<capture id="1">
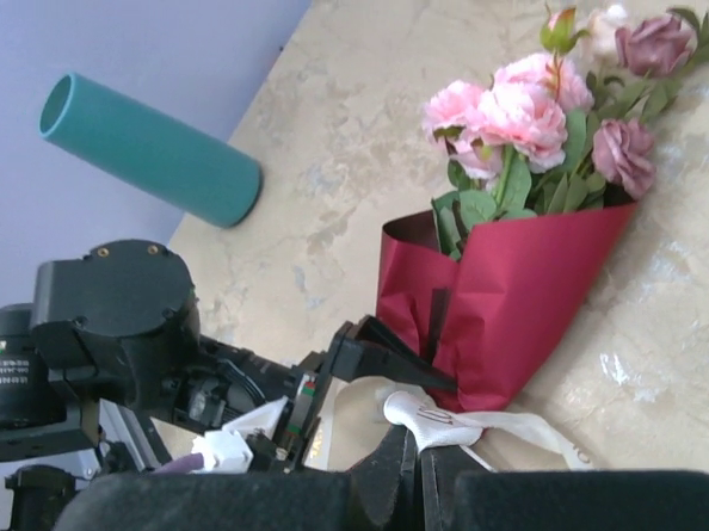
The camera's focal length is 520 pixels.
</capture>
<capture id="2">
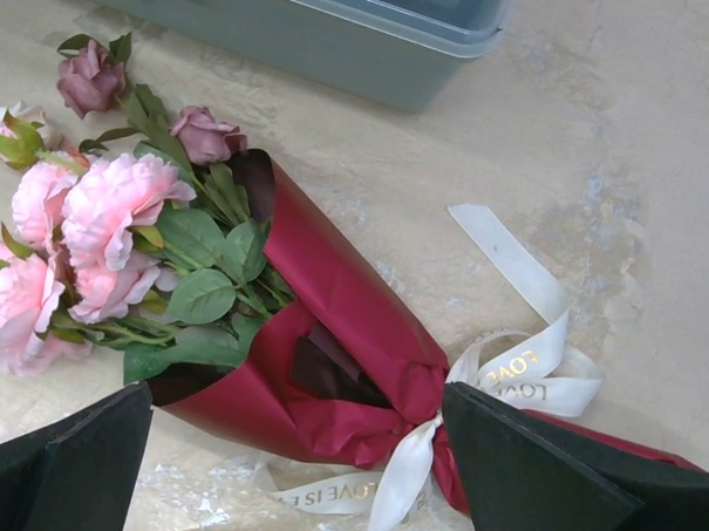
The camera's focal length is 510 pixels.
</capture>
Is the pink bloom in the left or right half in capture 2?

left

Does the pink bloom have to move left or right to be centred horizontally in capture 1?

left

